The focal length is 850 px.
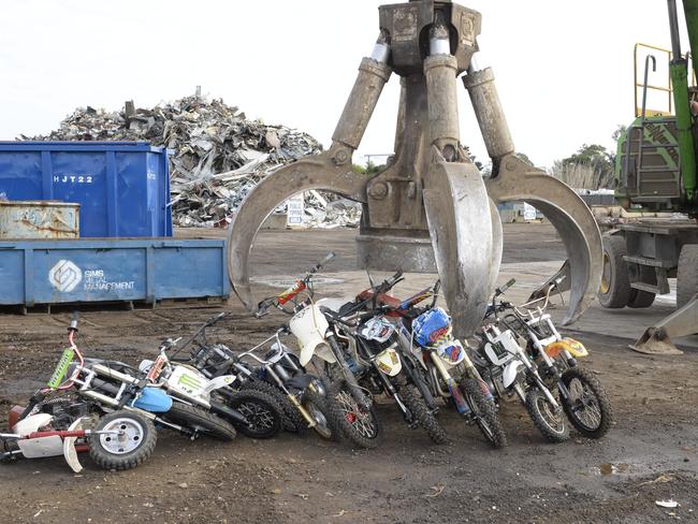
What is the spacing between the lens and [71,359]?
17.8 feet

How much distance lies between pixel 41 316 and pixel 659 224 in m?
8.94

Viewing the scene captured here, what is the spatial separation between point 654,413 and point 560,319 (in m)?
5.17

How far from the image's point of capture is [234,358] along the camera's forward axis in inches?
253

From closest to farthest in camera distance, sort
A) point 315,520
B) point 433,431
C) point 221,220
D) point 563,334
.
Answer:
1. point 315,520
2. point 433,431
3. point 563,334
4. point 221,220

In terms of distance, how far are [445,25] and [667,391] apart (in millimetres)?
4152

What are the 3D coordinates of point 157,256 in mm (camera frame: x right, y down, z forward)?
(-2849, -88, 12695)

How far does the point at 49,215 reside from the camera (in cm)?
1295

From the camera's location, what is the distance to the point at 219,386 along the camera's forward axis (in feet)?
19.6

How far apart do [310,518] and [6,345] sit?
6.30 metres

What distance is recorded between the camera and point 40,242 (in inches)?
476

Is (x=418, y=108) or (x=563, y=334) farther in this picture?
(x=563, y=334)

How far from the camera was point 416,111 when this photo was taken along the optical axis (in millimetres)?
6066

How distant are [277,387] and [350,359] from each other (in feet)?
1.88

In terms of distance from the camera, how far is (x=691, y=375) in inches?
336

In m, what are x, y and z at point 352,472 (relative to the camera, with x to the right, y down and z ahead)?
(0.02, 1.34, 5.43)

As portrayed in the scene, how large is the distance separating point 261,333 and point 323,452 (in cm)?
505

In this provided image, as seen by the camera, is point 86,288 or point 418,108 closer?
point 418,108

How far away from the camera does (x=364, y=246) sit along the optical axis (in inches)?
243

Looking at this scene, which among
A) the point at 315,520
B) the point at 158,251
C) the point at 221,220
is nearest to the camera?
the point at 315,520

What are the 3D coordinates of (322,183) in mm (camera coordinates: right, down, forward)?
(-186, -558, 6035)

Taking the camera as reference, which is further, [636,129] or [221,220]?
[221,220]

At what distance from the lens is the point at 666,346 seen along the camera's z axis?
9695 millimetres
